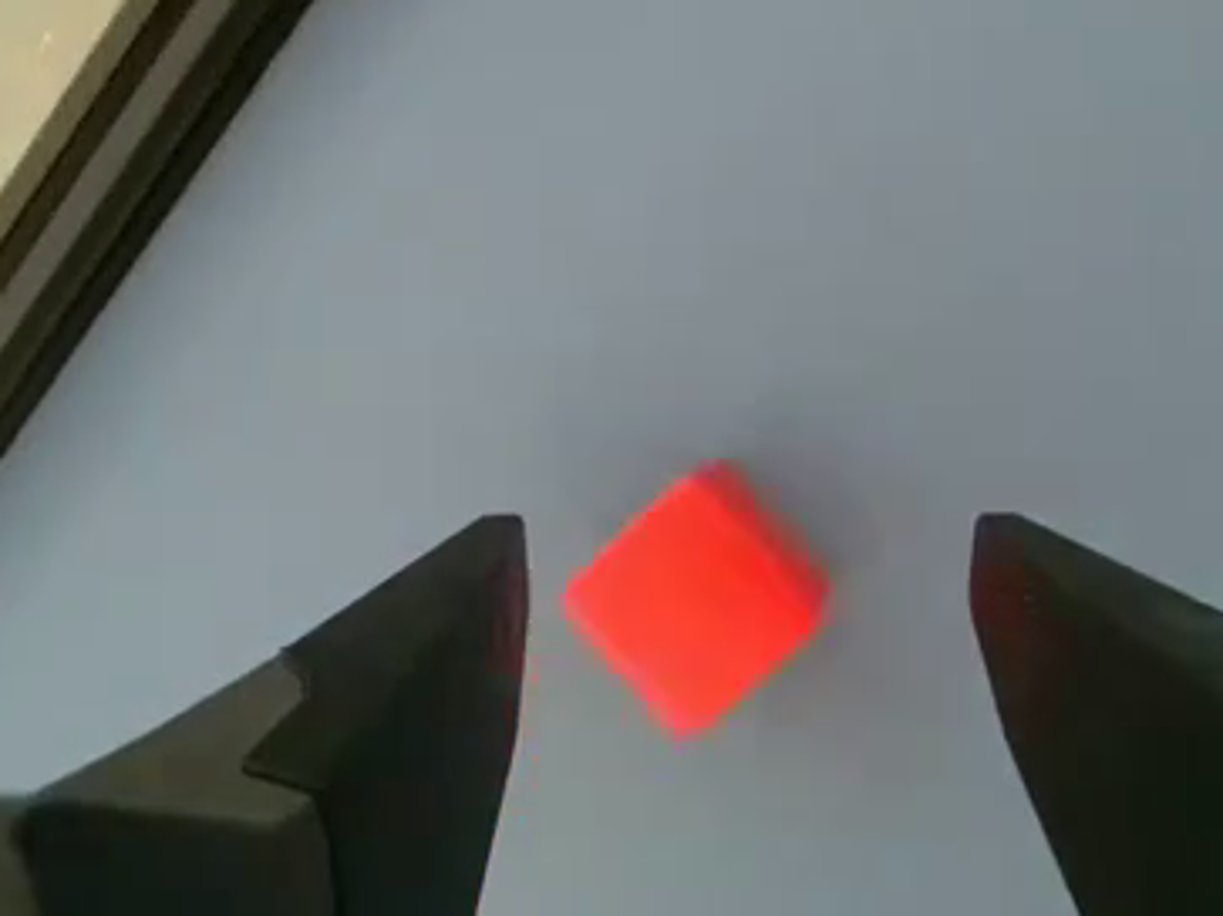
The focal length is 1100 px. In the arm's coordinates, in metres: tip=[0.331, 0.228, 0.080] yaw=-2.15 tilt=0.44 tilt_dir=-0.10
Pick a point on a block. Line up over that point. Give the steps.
Block: pixel (695, 601)
Where the gripper would land: (820, 501)
Error right in the image ≈ -0.017 m
Error up in the image ≈ -0.014 m
Image right, in the arm's axes = (cos(yaw), sin(yaw)) = (cos(-2.15), sin(-2.15)) = (-0.547, -0.837)
Image up, in the arm's axes = (-sin(yaw), cos(yaw)) = (0.837, -0.547)
Move = error right × image right + error up × image up = -0.017 × (-0.547, -0.837) + (-0.014) × (0.837, -0.547) = (-0.002, 0.022) m
Goal = tip + move = (0.331, 0.228) + (-0.002, 0.022) = (0.329, 0.250) m
Distance to move = √((-0.002)² + 0.022²) = 0.022 m
Lined up before moving (within 0.02 m)? 0.022 ≥ 0.02, so no
